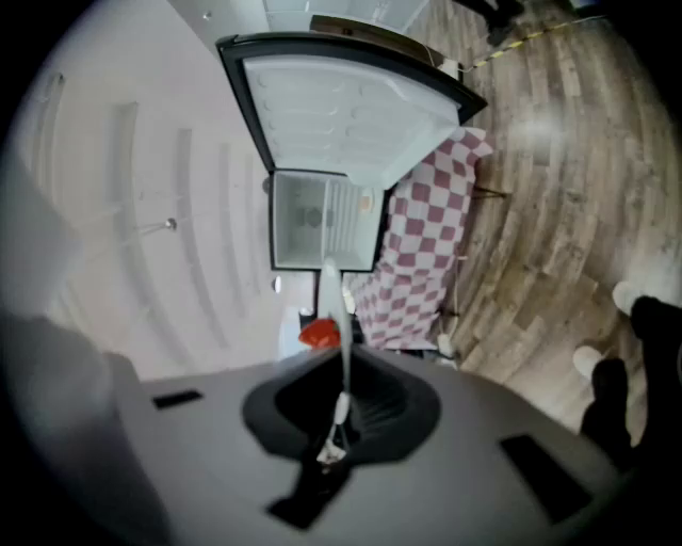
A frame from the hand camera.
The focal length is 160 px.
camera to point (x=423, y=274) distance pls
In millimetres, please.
650
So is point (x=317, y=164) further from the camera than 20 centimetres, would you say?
Yes
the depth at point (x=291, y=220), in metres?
0.75
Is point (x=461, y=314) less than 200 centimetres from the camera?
Yes
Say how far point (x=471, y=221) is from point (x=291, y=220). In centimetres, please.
115
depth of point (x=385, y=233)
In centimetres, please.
67
